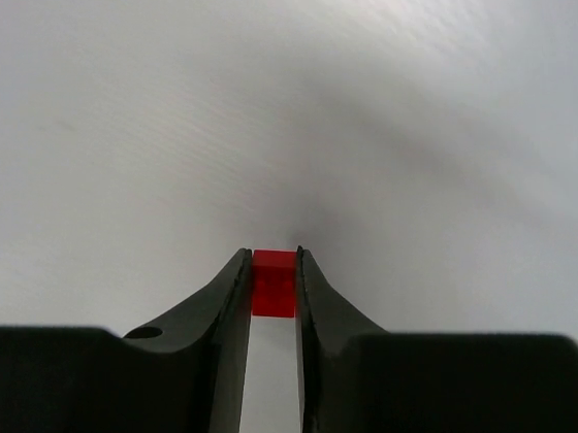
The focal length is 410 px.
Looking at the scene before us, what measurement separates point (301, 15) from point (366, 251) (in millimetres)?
112

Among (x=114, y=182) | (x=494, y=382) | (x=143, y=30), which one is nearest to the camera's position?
(x=494, y=382)

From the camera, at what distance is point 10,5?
0.596 ft

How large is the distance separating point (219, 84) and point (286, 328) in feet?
0.446

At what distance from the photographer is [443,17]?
0.513 feet

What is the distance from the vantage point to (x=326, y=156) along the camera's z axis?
0.612ft

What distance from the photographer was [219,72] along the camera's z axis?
0.587 feet

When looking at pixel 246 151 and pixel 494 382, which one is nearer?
pixel 494 382

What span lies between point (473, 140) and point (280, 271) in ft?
0.343

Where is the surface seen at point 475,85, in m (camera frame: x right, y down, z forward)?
(0.077, -0.054, 0.164)

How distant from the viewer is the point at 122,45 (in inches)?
7.12

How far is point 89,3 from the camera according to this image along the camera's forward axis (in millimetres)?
176

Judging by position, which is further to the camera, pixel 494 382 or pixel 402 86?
pixel 402 86

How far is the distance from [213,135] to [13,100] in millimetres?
104

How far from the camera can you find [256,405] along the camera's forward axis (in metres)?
0.260

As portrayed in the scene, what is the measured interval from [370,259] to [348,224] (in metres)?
0.022

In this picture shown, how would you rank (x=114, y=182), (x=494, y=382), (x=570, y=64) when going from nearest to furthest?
1. (x=494, y=382)
2. (x=570, y=64)
3. (x=114, y=182)

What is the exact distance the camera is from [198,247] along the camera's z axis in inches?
8.57

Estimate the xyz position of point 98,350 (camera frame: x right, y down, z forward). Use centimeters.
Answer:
(-1.6, 1.1, 3.3)

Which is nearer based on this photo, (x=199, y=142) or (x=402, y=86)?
(x=402, y=86)

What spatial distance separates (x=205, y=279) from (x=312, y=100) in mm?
114

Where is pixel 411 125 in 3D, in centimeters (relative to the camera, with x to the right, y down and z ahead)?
(5.3, -4.0, 17.5)

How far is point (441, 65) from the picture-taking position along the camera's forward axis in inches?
6.44
